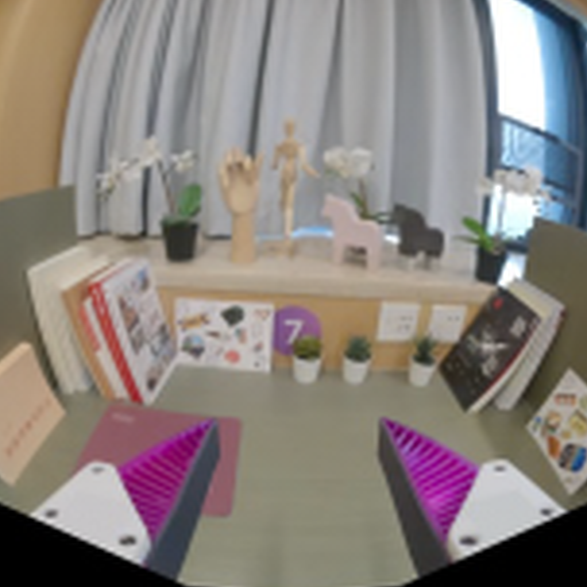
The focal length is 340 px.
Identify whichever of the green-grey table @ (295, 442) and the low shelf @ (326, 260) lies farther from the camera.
The low shelf
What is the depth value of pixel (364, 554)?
12.8 inches
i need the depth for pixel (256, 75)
33.7 inches
